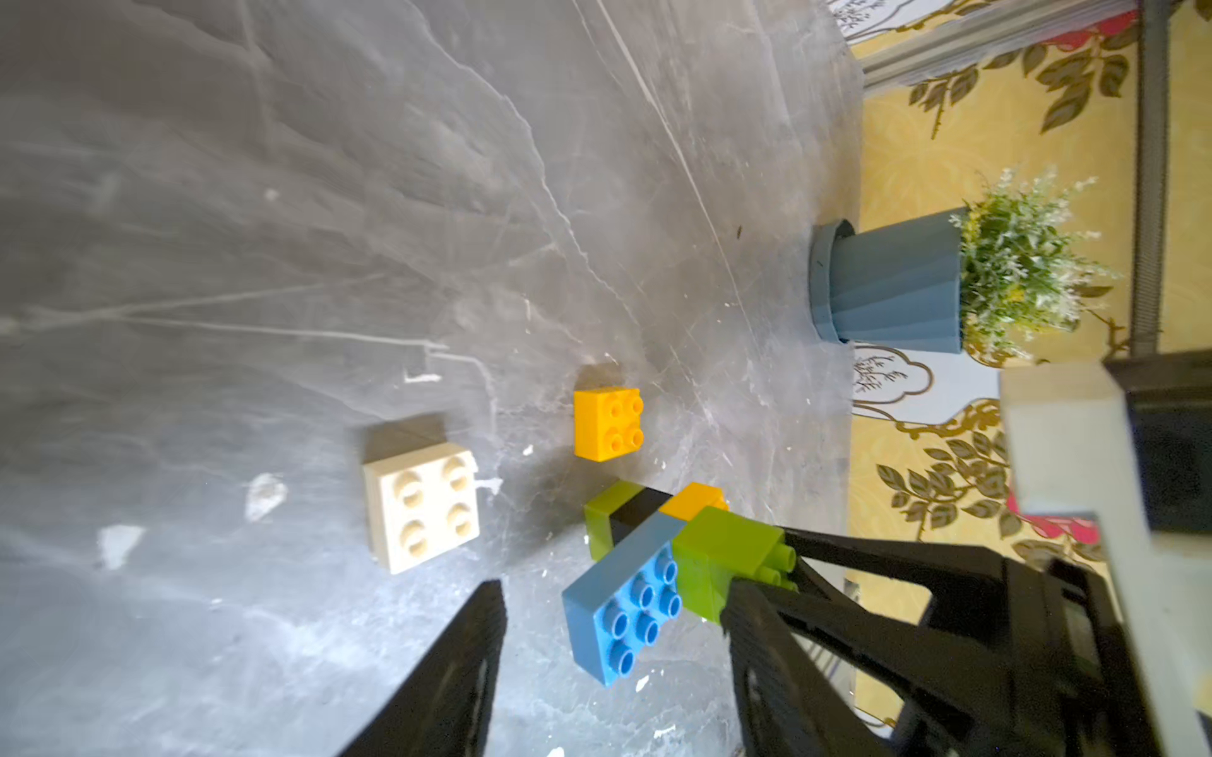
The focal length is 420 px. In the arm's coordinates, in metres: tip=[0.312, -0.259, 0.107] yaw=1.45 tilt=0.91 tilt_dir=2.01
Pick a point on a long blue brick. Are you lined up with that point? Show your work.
Long blue brick: pixel (600, 597)
Going straight down, the gripper lands at: (443, 518)
Error right in the image ≈ 0.045 m
Error up in the image ≈ -0.032 m
Image right, in the arm's axes = (cos(yaw), sin(yaw)) = (cos(1.45), sin(1.45)) = (0.121, 0.993)
Image up, in the arm's axes = (-sin(yaw), cos(yaw)) = (-0.993, 0.121)
Move = error right * image right + error up * image up = 0.045 * (0.121, 0.993) + (-0.032) * (-0.993, 0.121) = (0.037, 0.041) m
New position = tip + move = (0.312, -0.259) + (0.037, 0.041) = (0.349, -0.218) m
Distance to move = sqrt(0.037^2 + 0.041^2) = 0.055 m
Lined up (within 0.02 m)? 0.055 >= 0.02, so no
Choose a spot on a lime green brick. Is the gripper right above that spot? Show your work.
Lime green brick: pixel (625, 490)
Going straight down, the gripper lands at: (443, 518)
Error right in the image ≈ 0.111 m
Error up in the image ≈ -0.017 m (measured in the arm's xy plane; from this camera angle, the point appears above the landing spot)
Image right, in the arm's axes = (cos(yaw), sin(yaw)) = (cos(1.45), sin(1.45)) = (0.121, 0.993)
Image up, in the arm's axes = (-sin(yaw), cos(yaw)) = (-0.993, 0.121)
Move = error right * image right + error up * image up = 0.111 * (0.121, 0.993) + (-0.017) * (-0.993, 0.121) = (0.030, 0.108) m
New position = tip + move = (0.312, -0.259) + (0.030, 0.108) = (0.342, -0.151) m
Distance to move = sqrt(0.030^2 + 0.108^2) = 0.112 m
Lined up (within 0.02 m)? 0.112 >= 0.02, so no
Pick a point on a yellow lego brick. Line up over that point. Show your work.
Yellow lego brick: pixel (608, 411)
Going straight down, the gripper lands at: (443, 518)
Error right in the image ≈ 0.082 m
Error up in the image ≈ 0.028 m
Image right, in the arm's axes = (cos(yaw), sin(yaw)) = (cos(1.45), sin(1.45)) = (0.121, 0.993)
Image up, in the arm's axes = (-sin(yaw), cos(yaw)) = (-0.993, 0.121)
Move = error right * image right + error up * image up = 0.082 * (0.121, 0.993) + 0.028 * (-0.993, 0.121) = (-0.018, 0.085) m
New position = tip + move = (0.312, -0.259) + (-0.018, 0.085) = (0.294, -0.174) m
Distance to move = sqrt((-0.018)^2 + 0.085^2) = 0.087 m
Already lined up (within 0.02 m)? 0.087 >= 0.02, so no
